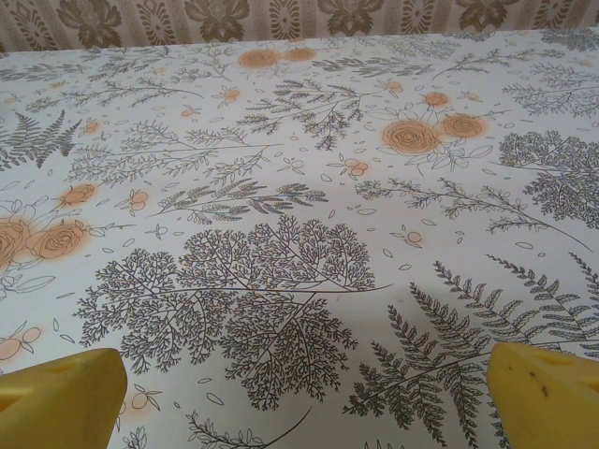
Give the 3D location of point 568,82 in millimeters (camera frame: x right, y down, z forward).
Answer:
(222, -118, 301)

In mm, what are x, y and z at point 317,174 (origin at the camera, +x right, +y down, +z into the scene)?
(10, -33, 245)

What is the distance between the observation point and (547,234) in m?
0.203

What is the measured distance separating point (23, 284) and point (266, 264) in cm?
13.5

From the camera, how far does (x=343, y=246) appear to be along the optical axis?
206mm

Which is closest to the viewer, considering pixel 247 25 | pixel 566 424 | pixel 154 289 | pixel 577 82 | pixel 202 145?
pixel 566 424

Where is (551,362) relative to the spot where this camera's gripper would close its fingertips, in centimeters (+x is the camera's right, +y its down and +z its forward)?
(5.2, -0.6, -1.7)

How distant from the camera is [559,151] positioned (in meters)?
0.247

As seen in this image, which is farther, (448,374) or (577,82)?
(577,82)

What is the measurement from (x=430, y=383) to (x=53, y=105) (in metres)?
0.369

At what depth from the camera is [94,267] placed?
8.11 inches

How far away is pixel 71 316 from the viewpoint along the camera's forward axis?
18.6 centimetres

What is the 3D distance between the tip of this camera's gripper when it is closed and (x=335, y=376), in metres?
0.075

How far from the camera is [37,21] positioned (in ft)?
1.290

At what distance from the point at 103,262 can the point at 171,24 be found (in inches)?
11.90

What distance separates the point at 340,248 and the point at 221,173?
0.335 feet

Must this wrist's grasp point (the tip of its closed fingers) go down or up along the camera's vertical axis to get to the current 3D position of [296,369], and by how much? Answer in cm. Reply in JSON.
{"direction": "down", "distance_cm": 3.0}

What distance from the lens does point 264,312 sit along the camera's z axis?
0.182 metres

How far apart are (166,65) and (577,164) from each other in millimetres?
360

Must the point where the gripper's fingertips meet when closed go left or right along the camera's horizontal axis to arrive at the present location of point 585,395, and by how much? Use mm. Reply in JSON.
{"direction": "right", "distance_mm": 49}

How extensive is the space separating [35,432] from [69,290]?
15.4 centimetres

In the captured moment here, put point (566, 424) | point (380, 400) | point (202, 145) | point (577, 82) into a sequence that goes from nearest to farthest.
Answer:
point (566, 424)
point (380, 400)
point (202, 145)
point (577, 82)

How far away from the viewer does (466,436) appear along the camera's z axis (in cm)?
14.3

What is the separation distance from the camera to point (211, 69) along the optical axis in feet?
1.144

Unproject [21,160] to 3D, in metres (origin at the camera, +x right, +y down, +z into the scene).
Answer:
(-0.214, -0.048, 0.274)

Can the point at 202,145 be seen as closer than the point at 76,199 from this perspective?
No

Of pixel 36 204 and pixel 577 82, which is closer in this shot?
pixel 36 204
